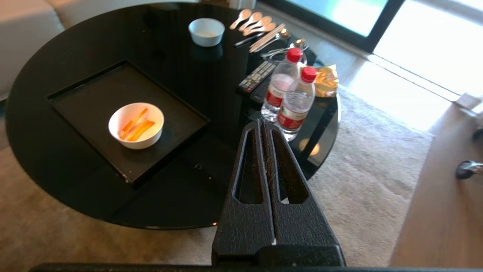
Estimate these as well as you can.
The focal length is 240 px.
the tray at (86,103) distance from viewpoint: 630 millimeters
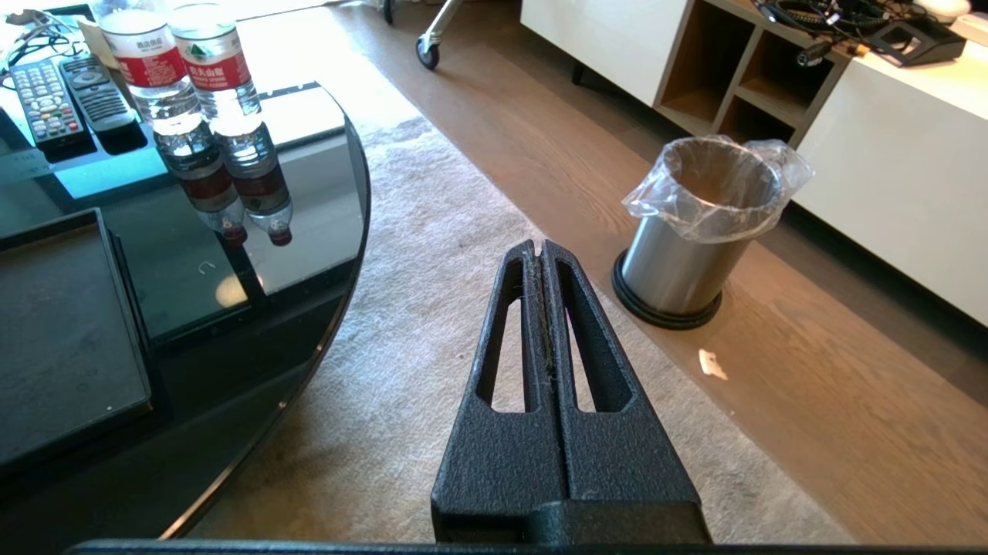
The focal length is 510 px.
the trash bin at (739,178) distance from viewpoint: 906 millimeters
